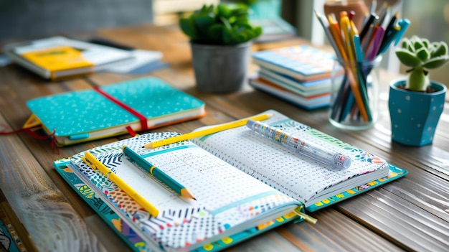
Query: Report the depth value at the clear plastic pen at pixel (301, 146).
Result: 69.2 cm
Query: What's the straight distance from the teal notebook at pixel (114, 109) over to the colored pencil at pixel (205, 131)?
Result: 13.3 cm
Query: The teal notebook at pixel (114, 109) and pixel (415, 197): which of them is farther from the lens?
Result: The teal notebook at pixel (114, 109)
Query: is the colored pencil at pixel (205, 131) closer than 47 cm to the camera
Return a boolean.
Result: False
